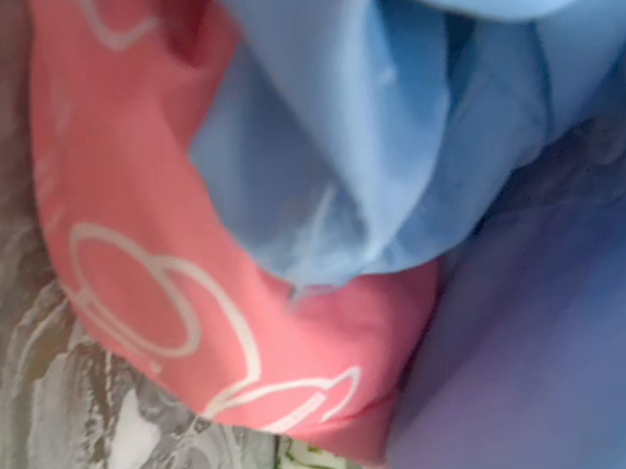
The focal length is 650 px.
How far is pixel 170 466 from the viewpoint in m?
0.161

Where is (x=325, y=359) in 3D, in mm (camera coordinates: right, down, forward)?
(1, 21, 115)

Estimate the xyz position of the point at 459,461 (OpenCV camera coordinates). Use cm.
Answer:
(2.6, 4.0, 12.4)

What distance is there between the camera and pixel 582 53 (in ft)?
0.349

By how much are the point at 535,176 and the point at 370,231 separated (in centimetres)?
7.8

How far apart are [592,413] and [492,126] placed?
0.049m

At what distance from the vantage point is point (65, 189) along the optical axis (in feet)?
0.301

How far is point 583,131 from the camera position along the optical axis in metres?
0.125

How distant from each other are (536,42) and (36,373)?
0.328 feet

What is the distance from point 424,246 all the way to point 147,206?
0.056 meters

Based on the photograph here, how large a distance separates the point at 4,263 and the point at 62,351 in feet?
0.076

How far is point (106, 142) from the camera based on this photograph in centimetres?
8.4

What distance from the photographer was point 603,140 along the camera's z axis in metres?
0.120

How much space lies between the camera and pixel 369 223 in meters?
0.064

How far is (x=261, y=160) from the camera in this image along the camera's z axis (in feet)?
0.236

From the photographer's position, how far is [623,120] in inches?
4.56

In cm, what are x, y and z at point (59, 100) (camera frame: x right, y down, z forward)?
(-3.5, -1.7, 8.6)

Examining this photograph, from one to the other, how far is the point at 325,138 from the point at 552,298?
0.073 m
